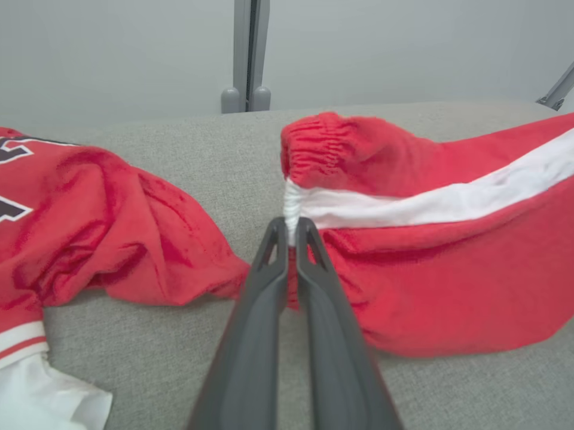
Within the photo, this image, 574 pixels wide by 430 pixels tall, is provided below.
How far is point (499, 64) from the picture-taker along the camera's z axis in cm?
78.9

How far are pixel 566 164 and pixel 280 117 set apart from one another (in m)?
0.28

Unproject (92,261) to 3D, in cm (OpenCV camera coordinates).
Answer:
(-10.1, 2.4, 15.6)

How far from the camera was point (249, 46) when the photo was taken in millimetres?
580

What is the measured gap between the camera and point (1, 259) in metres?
0.16

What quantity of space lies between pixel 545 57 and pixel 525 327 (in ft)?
3.45

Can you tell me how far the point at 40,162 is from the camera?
7.23 inches

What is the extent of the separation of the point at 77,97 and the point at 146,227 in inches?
21.04

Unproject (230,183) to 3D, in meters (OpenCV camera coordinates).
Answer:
(-0.050, -0.028, 0.262)

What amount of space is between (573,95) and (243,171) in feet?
4.26

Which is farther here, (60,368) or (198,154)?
(198,154)

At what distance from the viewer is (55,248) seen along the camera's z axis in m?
0.16

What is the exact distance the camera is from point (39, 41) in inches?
17.84

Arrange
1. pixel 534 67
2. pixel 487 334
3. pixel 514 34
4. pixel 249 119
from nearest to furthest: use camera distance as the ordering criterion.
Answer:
pixel 487 334, pixel 249 119, pixel 514 34, pixel 534 67

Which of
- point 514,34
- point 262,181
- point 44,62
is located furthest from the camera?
point 514,34

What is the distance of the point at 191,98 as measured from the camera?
606 millimetres

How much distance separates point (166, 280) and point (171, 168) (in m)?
0.14

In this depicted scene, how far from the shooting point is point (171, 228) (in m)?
0.20

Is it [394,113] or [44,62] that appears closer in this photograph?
[394,113]

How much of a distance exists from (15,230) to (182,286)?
0.337 feet

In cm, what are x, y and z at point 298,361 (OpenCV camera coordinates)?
(0.6, 8.4, 16.9)

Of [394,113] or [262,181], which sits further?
[394,113]

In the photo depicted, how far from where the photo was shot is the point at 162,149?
0.29 m
